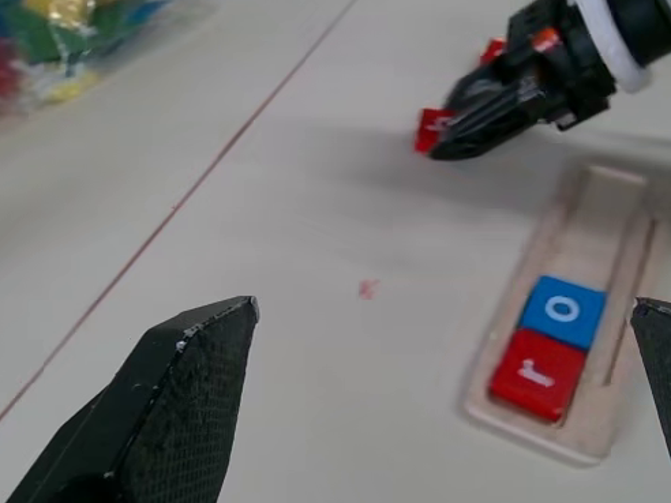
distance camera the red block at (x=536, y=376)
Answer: Around 0.213 m.
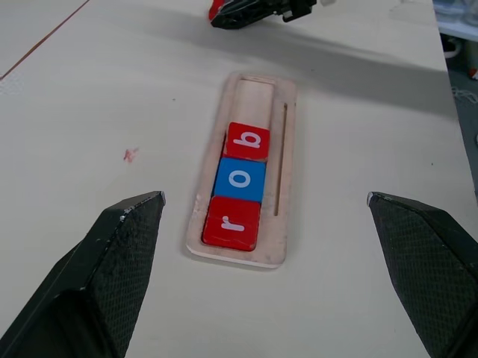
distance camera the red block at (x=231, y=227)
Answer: Around 0.176 m.
